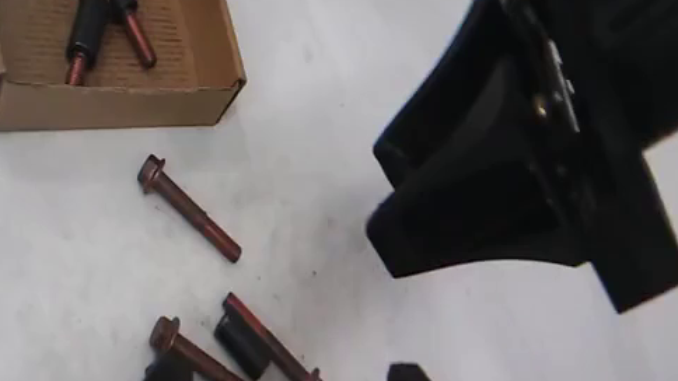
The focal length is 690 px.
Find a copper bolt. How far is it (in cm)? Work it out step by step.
Location: (153, 179)
Edge pixels: (145, 165), (224, 256)
Apparent size = √((224 - 145)² + (256 - 165)²) = 121 px
True size ≈ 5.8 cm
Depth = focal length × true size / apparent size = 690 × 5.8 / 121 = 33.1 cm
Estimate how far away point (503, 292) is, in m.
0.44
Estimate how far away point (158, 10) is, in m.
0.39
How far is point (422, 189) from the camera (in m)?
0.21
